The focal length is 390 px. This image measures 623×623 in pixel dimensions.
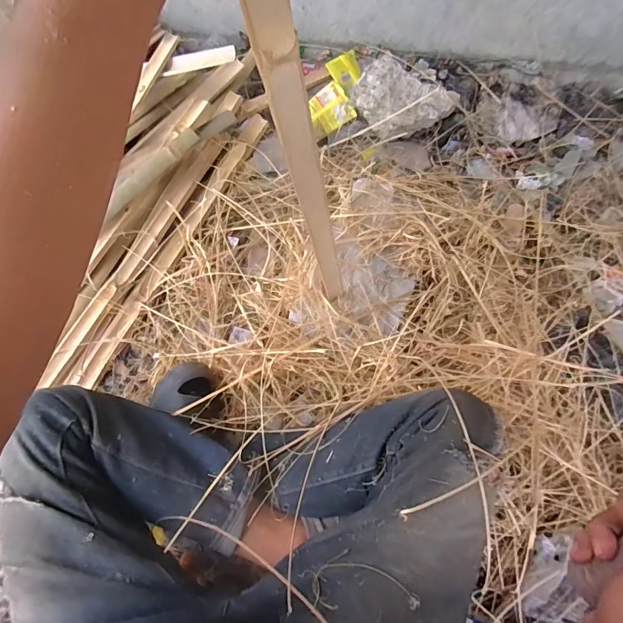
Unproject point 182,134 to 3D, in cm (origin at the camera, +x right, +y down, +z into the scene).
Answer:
(-25.4, -34.9, 76.6)

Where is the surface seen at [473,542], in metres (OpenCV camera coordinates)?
(0.179, 0.255, 0.429)

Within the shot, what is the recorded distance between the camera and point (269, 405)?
2.220 feet

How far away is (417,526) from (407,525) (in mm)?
12

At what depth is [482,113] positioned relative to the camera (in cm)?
93.1

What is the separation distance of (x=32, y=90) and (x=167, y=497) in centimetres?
52.4

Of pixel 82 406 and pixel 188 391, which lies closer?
pixel 82 406

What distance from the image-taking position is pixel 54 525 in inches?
18.09

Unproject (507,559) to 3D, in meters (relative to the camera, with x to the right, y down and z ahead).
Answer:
(0.307, 0.387, 0.607)

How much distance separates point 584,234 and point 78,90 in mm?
968

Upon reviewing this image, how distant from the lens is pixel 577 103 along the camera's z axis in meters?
1.025

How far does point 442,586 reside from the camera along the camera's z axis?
0.413 m

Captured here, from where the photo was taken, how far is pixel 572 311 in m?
0.667

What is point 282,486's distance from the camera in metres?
0.577

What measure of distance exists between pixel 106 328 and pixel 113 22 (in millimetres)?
670

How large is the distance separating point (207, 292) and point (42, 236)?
57.4 centimetres

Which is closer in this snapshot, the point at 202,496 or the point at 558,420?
the point at 202,496

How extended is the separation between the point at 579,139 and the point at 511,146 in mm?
182

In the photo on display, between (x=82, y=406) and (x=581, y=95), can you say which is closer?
(x=82, y=406)

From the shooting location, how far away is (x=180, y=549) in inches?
25.50

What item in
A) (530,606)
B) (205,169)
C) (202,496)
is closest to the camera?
(202,496)

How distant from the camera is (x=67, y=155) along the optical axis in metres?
0.171

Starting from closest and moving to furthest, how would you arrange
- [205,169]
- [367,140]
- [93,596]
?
[93,596], [205,169], [367,140]
